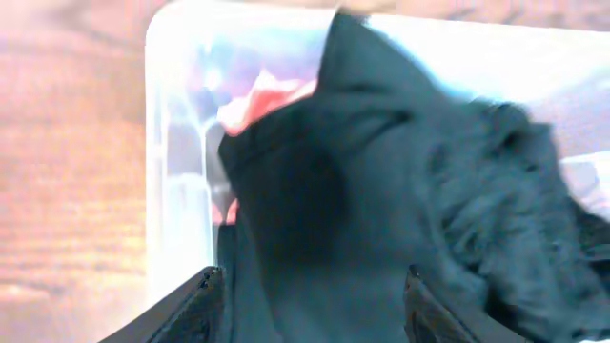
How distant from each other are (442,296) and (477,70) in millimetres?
250

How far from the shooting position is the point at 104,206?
0.268 metres

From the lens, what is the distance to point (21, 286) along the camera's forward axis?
0.795ft

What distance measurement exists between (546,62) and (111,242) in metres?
0.408

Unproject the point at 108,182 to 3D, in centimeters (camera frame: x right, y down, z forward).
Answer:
(-17.7, 0.9, 27.3)

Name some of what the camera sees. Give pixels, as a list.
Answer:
- tub wall (177,143)
- black garment (381,191)

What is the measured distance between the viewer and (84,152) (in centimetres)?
27.4

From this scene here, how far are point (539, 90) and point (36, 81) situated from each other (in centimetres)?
47.4

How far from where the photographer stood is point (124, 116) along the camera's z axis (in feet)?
0.946

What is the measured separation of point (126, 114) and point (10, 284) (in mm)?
163

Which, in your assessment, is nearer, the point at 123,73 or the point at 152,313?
the point at 152,313

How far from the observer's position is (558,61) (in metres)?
0.265

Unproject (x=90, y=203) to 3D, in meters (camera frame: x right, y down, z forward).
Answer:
(-0.189, 0.027, 0.266)

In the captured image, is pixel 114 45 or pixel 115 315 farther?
pixel 114 45

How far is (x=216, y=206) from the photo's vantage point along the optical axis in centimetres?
26.3

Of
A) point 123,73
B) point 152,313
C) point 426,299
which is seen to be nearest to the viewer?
point 152,313

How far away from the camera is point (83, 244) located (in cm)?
25.8

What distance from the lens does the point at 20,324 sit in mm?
237
